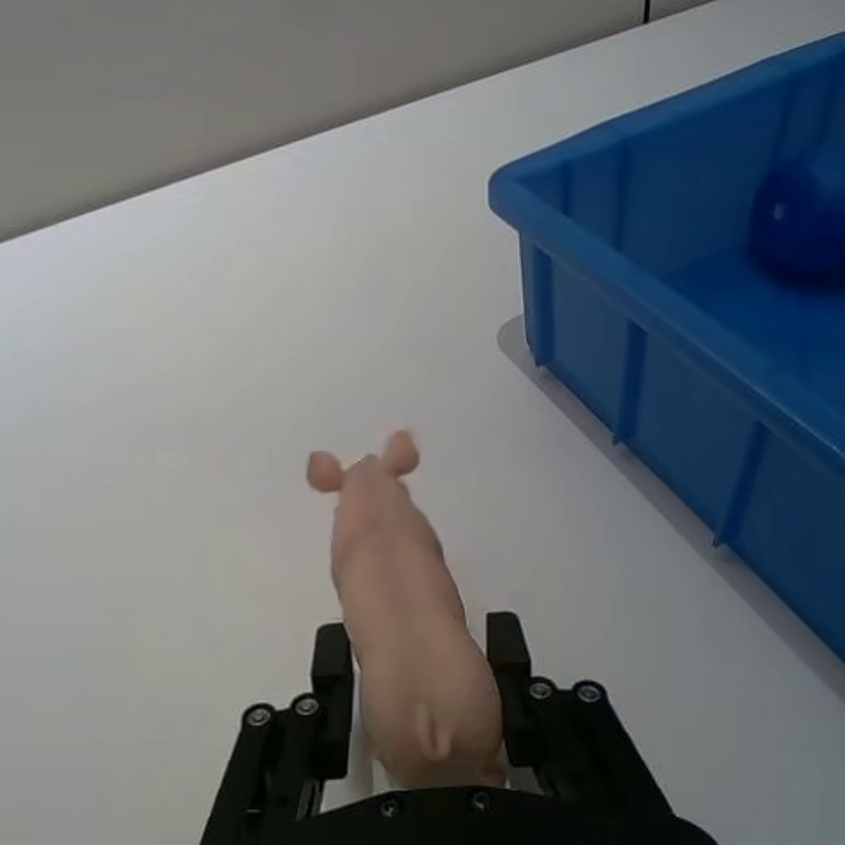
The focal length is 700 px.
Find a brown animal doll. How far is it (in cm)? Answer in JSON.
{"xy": [432, 699], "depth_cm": 14.1}
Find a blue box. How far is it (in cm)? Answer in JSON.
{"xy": [794, 409], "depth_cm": 13.4}
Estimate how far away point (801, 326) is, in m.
0.244
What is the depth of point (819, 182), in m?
0.237
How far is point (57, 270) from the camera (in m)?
0.351
